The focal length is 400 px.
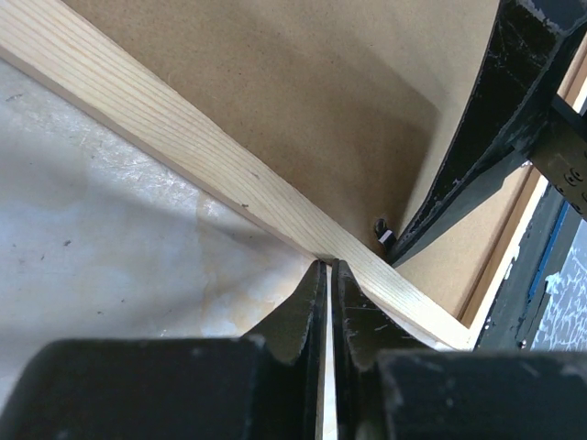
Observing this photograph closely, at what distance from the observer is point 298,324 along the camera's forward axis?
0.292 feet

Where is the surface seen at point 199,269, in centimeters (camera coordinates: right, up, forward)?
(-3.2, -1.7, 13.9)

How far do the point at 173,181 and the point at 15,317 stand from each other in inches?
2.14

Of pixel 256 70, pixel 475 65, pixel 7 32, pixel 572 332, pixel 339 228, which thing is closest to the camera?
pixel 7 32

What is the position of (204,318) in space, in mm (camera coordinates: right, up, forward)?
(-31, -35, 144)

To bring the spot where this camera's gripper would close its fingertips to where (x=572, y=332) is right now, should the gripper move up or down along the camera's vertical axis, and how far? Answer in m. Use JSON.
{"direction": "down", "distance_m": 0.122}

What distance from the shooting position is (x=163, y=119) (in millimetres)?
103

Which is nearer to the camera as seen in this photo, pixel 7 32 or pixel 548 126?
pixel 7 32

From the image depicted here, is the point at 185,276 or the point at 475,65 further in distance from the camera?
the point at 475,65

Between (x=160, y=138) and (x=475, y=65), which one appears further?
(x=475, y=65)

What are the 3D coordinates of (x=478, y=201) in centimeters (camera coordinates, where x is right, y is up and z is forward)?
(8.2, 0.8, 16.8)

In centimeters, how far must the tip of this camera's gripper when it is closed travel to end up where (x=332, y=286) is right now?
2.6

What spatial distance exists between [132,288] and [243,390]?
105 mm

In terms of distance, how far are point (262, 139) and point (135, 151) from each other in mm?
38

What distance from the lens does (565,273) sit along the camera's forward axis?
0.381 meters

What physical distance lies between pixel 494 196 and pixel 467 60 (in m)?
0.090

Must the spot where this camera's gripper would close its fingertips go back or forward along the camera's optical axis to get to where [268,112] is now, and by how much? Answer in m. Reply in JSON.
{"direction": "back", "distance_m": 0.020}

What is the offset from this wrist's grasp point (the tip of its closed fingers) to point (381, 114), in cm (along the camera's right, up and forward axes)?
(2.3, 6.3, 1.2)

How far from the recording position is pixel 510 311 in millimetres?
323

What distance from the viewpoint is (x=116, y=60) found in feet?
0.314

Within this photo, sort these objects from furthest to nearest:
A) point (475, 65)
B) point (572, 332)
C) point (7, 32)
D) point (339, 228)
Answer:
point (572, 332) > point (475, 65) > point (339, 228) > point (7, 32)

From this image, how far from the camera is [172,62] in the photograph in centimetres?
10.8

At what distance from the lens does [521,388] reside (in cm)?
2.9

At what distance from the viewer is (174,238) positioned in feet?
0.429

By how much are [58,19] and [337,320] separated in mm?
90

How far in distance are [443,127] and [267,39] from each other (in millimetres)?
108

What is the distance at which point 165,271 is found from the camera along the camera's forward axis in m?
0.131
